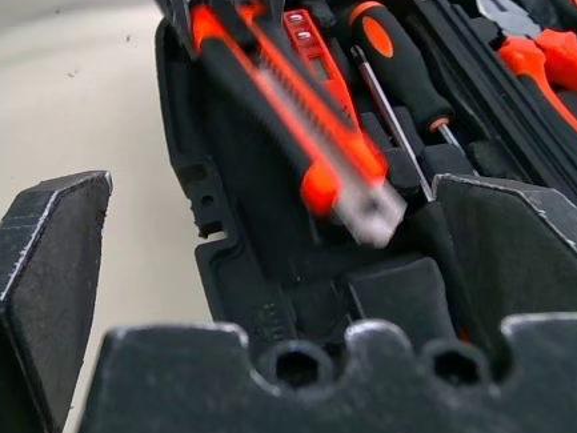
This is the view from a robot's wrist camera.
Point (105, 53): how much farther than point (65, 285)? A rough figure will do. Use a full sentence.
The distance from the camera to point (105, 53) exceeds that to point (65, 285) by 8 inches.
Point (252, 91): how much farther than point (481, 279)? A rough figure will do. Use a full sentence.
The distance from the camera to point (252, 91) exceeds that to point (481, 279) by 5 inches.
How far away from the viewer does point (561, 283) sit? A rough figure will do. Use a full sentence.
The camera's distance to point (561, 283) comes out to 3 inches.
Give me the range from the camera to point (543, 157). A rough figure will do. Use a full sentence.
The depth of point (543, 157) is 9 inches.
need distance point (105, 53) to point (65, 285)
A rough figure will do. Use a full sentence.
The 3D distance between point (105, 53) and point (65, 285) comes to 9 inches.
